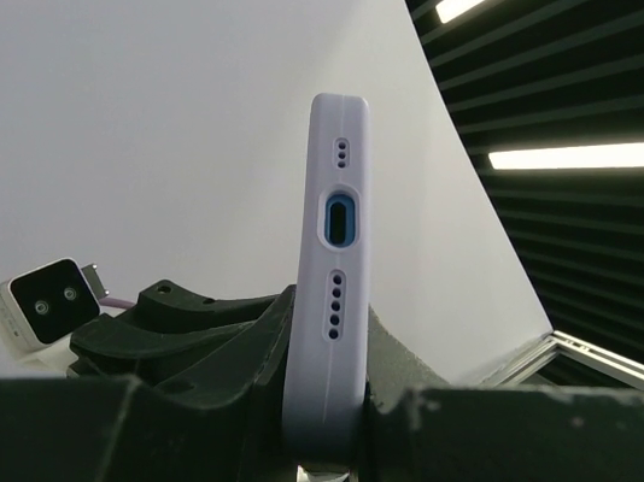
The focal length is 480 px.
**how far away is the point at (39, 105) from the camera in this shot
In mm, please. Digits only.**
711

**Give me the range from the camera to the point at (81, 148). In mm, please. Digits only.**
733

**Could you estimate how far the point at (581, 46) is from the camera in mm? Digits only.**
1984

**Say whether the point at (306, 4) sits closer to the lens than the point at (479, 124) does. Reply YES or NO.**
YES.

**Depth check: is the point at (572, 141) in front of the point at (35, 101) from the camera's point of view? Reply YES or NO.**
NO.

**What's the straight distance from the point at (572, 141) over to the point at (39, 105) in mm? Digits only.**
2355

